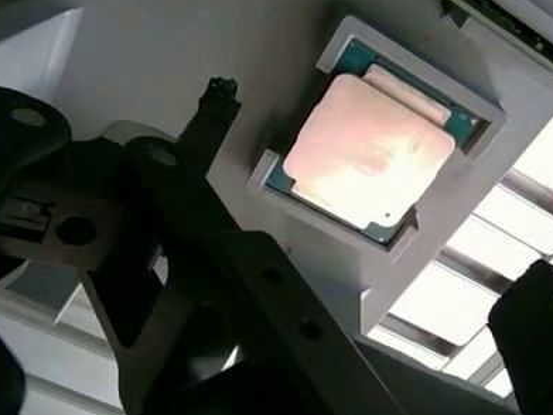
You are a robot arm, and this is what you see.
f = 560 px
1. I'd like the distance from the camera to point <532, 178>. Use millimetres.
192 millimetres.
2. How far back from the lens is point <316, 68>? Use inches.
6.9 inches.
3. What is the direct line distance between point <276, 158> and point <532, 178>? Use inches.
3.6 inches.
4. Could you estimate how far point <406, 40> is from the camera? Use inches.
6.5 inches.
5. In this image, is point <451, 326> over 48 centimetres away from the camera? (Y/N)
N.
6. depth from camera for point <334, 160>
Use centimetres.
17.3 centimetres.
